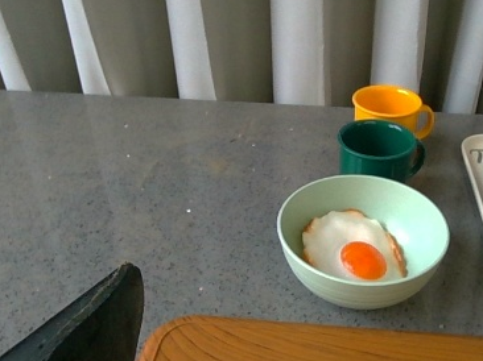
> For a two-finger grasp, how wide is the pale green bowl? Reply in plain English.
roughly 4.8 inches
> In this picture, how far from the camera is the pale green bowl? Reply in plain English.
Depth: 17.0 inches.
